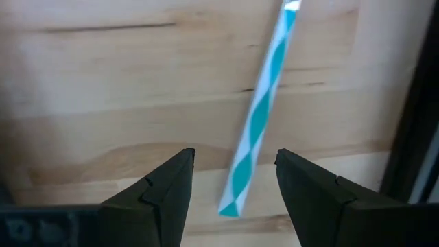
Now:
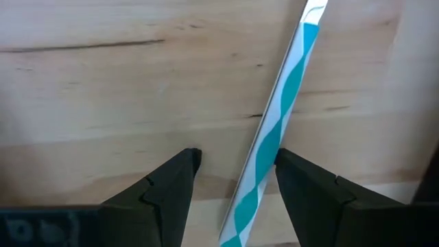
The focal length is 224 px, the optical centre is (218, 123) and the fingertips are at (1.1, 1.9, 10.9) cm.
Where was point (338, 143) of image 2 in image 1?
[318, 116]
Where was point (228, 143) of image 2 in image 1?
[225, 116]
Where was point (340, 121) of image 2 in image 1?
[318, 95]
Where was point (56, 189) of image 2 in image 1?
[73, 158]
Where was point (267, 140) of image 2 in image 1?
[257, 113]
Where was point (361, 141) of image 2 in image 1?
[337, 114]
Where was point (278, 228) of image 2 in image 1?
[270, 199]
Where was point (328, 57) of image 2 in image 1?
[305, 40]
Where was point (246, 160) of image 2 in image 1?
[240, 134]
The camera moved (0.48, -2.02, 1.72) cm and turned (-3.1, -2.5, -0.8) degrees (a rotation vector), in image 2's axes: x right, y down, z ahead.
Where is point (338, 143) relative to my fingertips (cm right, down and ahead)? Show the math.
In image 1: (318, 116)
Lens distortion: small
Without the rotation = (318, 116) rotated by (3.1, 2.5, 0.8) degrees = (330, 105)
Shift in y = 105 - 143 = -38 px
Pixels from centre = 105 - 123 = -18 px
Depth = (focal length · move down - pixels from centre · move ahead) / shift = (224 · (-2.02) - (-18) · 1.72) / (-38) = (-452.48 - (-30.96)) / (-38) = -421.52 / (-38) = 11.1 cm
Right of the camera = (x - centre x) · depth / focal length = (338 - 218) · 11.1 / 224 = 5.9 cm
Down from the camera = (y - centre y) · depth / focal length = (143 - 123) · 11.1 / 224 = 1.0 cm
Offset = (right, down, depth) - fingertips = (5.9, 1.0, 11.1) - (1.1, 1.9, 10.9) = (4.8, -0.9, 0.2) cm
Between the fingers? maybe
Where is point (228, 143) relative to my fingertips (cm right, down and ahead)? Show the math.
In image 1: (225, 116)
Lens distortion: small
Without the rotation = (225, 116) rotated by (3.1, 2.5, 0.8) degrees = (235, 104)
Shift in y = 104 - 143 = -39 px
Pixels from centre = 104 - 123 = -19 px
Depth = (focal length · move down - pixels from centre · move ahead) / shift = (224 · (-2.02) - (-19) · 1.72) / (-39) = (-452.48 - (-32.68)) / (-39) = -419.8 / (-39) = 10.8 cm
Right of the camera = (x - centre x) · depth / focal length = (228 - 218) · 10.8 / 224 = 0.5 cm
Down from the camera = (y - centre y) · depth / focal length = (143 - 123) · 10.8 / 224 = 1.0 cm
Offset = (right, down, depth) - fingertips = (0.5, 1.0, 10.8) - (1.1, 1.9, 10.9) = (-0.6, -0.9, -0.1) cm
Between the fingers? yes
